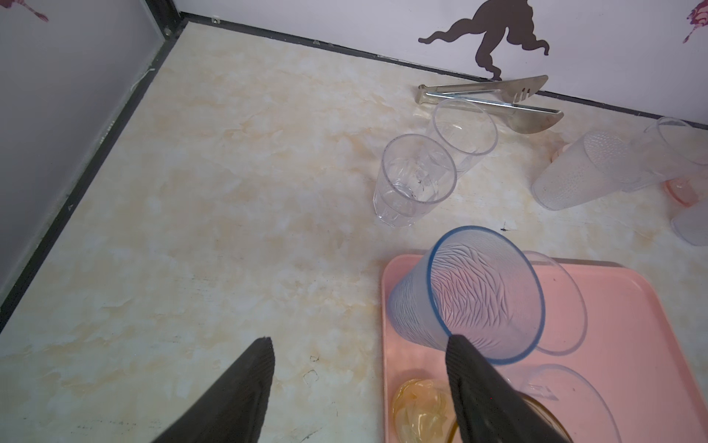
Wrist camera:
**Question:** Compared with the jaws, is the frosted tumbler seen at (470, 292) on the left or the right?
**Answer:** right

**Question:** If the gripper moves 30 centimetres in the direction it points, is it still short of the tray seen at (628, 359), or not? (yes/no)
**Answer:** no

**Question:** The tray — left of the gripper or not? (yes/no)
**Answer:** no

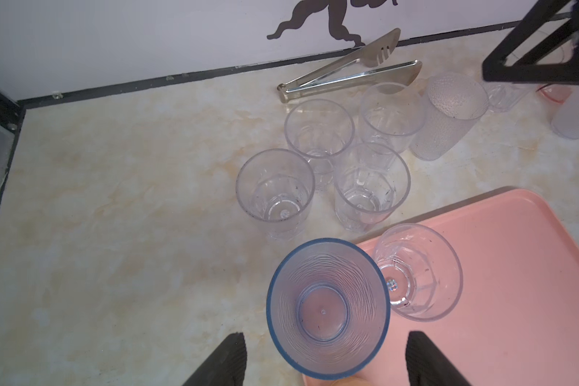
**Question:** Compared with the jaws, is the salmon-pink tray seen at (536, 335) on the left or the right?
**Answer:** right

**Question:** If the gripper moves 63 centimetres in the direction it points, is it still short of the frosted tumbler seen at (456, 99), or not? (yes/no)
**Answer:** no

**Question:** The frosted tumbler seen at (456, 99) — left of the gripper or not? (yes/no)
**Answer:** no

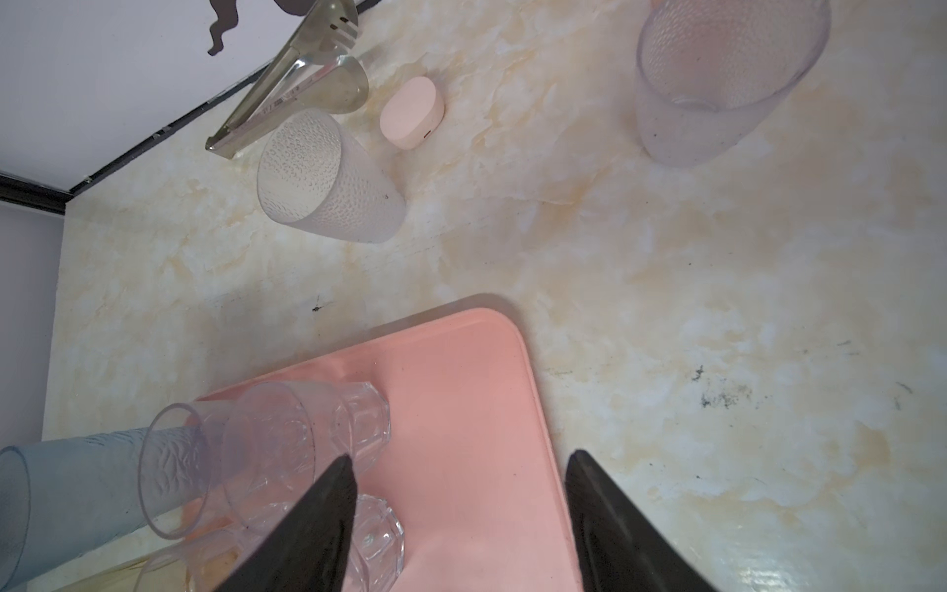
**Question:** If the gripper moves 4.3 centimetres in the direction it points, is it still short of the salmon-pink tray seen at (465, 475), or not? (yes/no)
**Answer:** yes

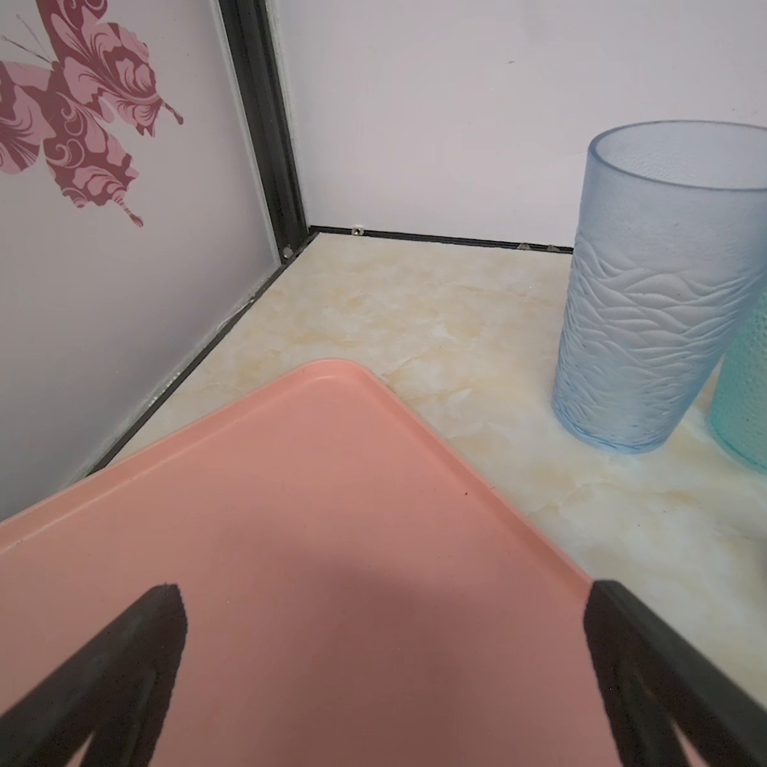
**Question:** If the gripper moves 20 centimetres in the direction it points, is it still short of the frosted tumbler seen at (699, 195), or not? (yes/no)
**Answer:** no

